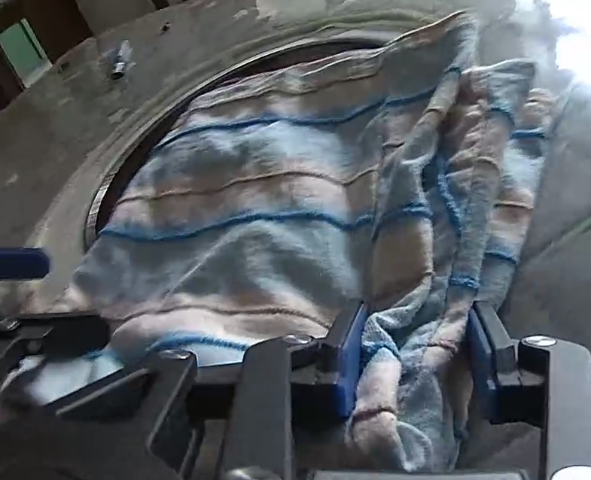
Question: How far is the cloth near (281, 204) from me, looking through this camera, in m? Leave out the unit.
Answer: 0.221

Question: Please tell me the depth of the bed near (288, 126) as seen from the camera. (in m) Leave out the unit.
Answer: Not visible.

